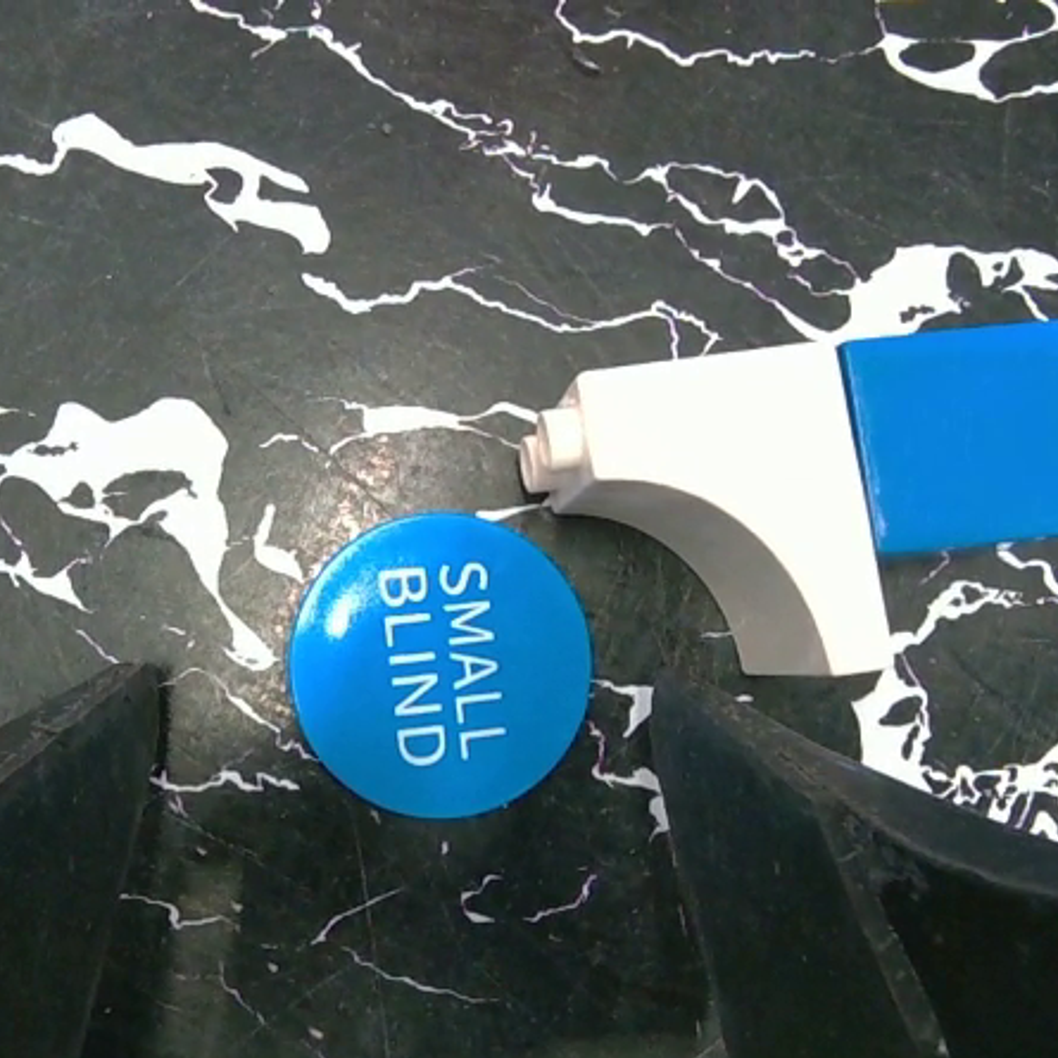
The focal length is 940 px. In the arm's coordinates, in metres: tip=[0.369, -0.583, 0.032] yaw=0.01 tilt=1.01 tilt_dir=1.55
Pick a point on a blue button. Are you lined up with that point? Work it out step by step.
Blue button: at (441, 647)
Spot straight below the gripper: (402, 691)
Offset right in the picture ≈ 0.006 m
Offset up in the picture ≈ 0.007 m
Picture right, in the arm's axes = (cos(yaw), sin(yaw)) = (cos(0.01), sin(0.01)) = (1.000, 0.010)
Picture up, in the arm's axes = (-sin(yaw), cos(yaw)) = (-0.010, 1.000)
Move = offset right × picture right + offset up × picture up = 0.006 × (1.000, 0.010) + 0.007 × (-0.010, 1.000) = (0.006, 0.007) m
New position = tip + move = (0.369, -0.583) + (0.006, 0.007) = (0.375, -0.576) m
Distance to move = √(0.006² + 0.007²) = 0.009 m
Lined up (within 0.02 m)? 0.009 < 0.02, so yes
